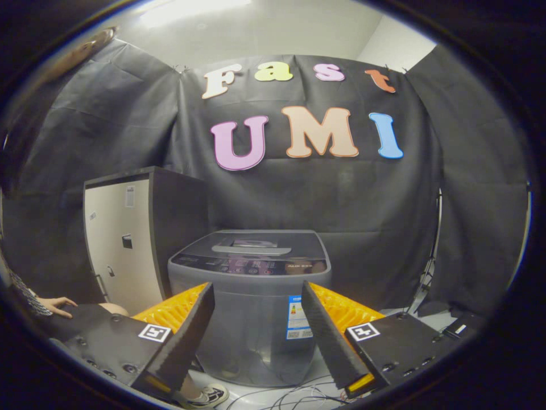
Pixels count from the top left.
1. How far does the spot at pixel 155,158 lie from the point of view of this shot? Measure in centimeters. Tell me briefly.
80.4 centimetres or so.
2. What's the depth to the tall cabinet at 124,241? Measure in centimeters. Tell me briefly.
The tall cabinet at 124,241 sits about 35.6 centimetres away.
3. From the washing machine at 249,307, how far is the tall cabinet at 124,241? Measure in centimeters. Tell me briefly.
About 36.1 centimetres, straight-line.
4. how far apart the spot at pixel 239,120 and the spot at pixel 155,158
Measure in centimeters. Tell me briefly.
The distance is about 48.5 centimetres.
